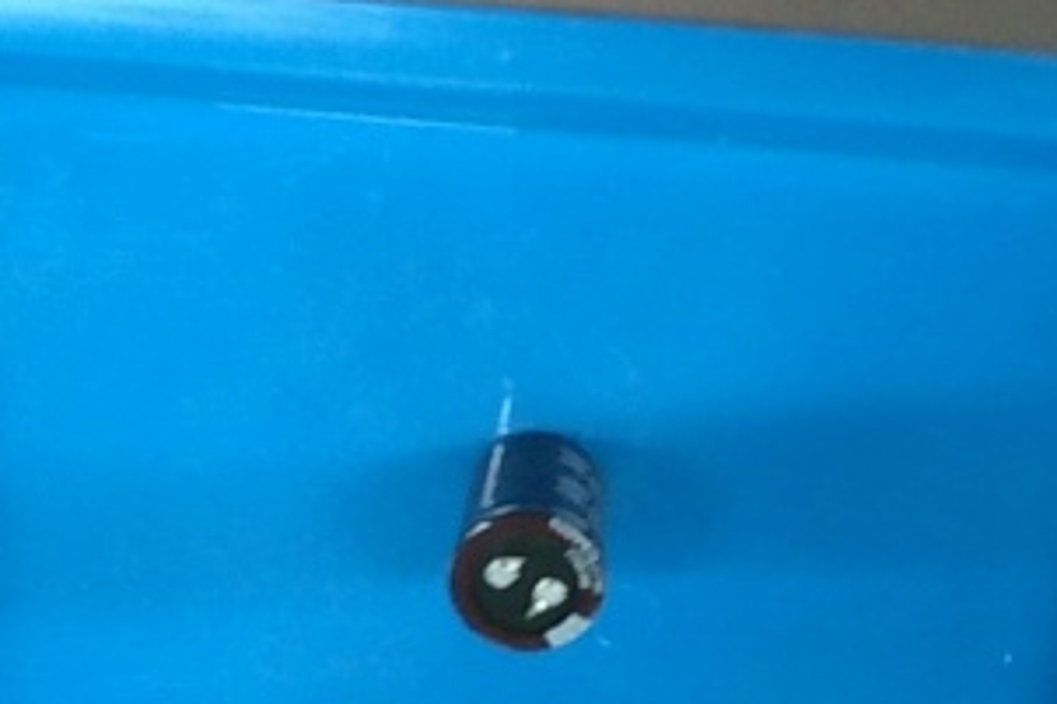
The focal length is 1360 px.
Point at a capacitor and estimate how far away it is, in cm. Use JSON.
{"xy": [530, 555], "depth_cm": 25.7}
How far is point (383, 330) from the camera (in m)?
0.290
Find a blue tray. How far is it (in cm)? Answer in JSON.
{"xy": [110, 316], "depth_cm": 29.0}
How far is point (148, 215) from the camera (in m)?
0.281
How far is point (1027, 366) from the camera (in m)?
0.289
